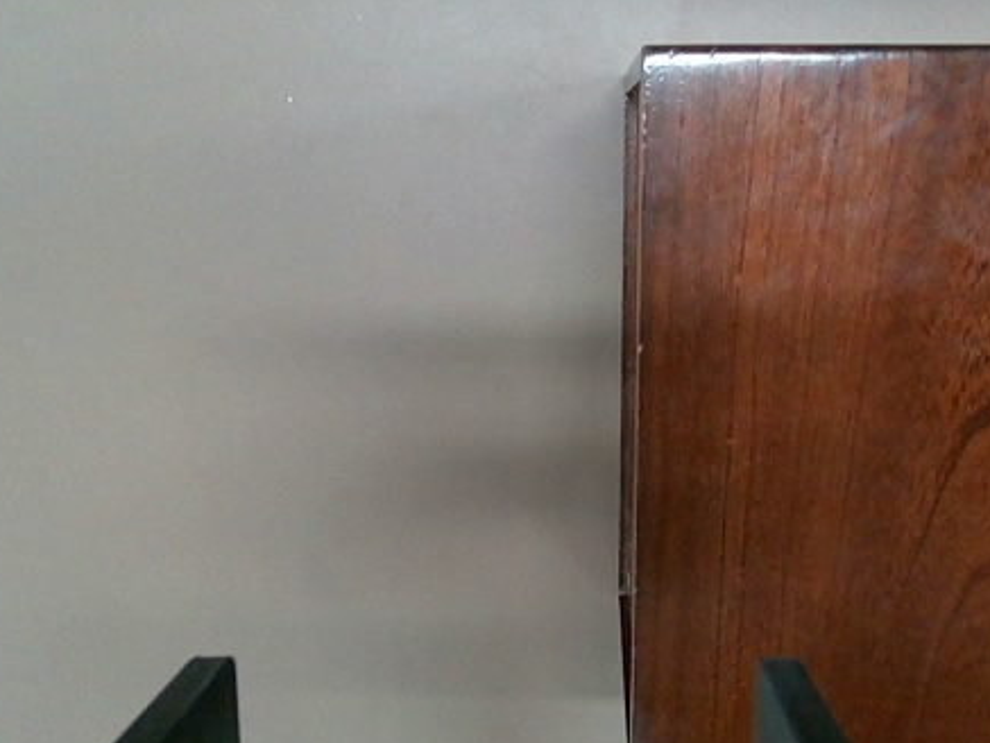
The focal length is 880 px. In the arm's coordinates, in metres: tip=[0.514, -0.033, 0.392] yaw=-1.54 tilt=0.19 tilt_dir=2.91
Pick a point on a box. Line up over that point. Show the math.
Box: pixel (943, 429)
Going straight down, the gripper lands at: (566, 277)
Error right in the picture ~ 0.155 m
Error up in the picture ~ -0.023 m
Picture right, in the arm's axes = (cos(yaw), sin(yaw)) = (cos(-1.54), sin(-1.54)) = (0.031, -1.000)
Picture up, in the arm's axes = (-sin(yaw), cos(yaw)) = (1.000, 0.031)
Move = error right * picture right + error up * picture up = 0.155 * (0.031, -1.000) + (-0.023) * (1.000, 0.031) = (-0.018, -0.156) m
Target = tip + move = (0.514, -0.033) + (-0.018, -0.156) = (0.496, -0.189) m
Distance to move = sqrt((-0.018)**2 + (-0.156)**2) = 0.157 m
Lined up already (within 0.02 m)? 0.157 >= 0.02, so no
